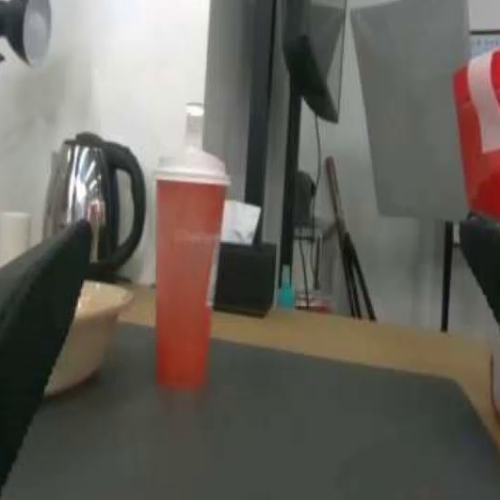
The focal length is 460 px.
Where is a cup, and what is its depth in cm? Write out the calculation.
Pixel: (188, 276)
Opposite edges: (156, 246), (217, 246)
Size in pixels = 217 − 156 = 61 px
Real size ≈ 6.6 cm
Depth = focal length × real size ÷ size in pixels = 460 × 6.6 ÷ 61 = 49.8 cm
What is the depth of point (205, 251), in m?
0.490
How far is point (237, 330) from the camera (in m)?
0.733
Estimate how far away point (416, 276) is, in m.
2.978
